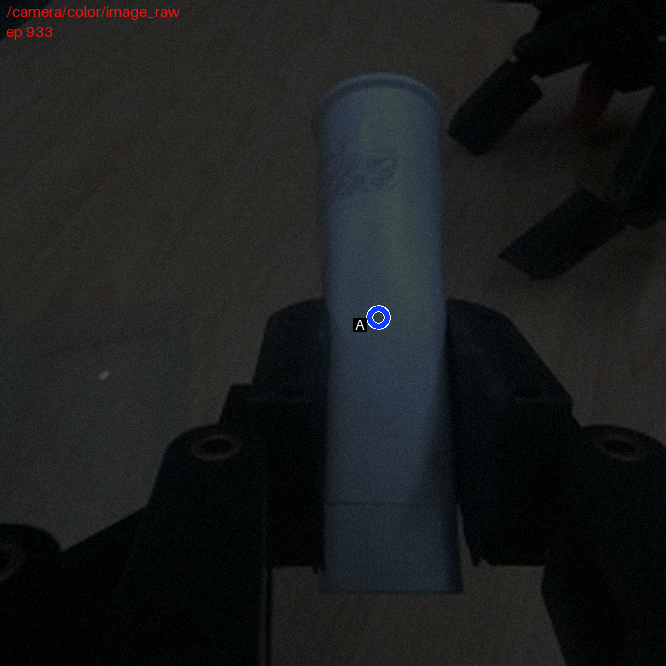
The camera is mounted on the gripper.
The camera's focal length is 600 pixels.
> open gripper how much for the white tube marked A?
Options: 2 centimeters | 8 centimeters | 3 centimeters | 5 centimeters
2 centimeters
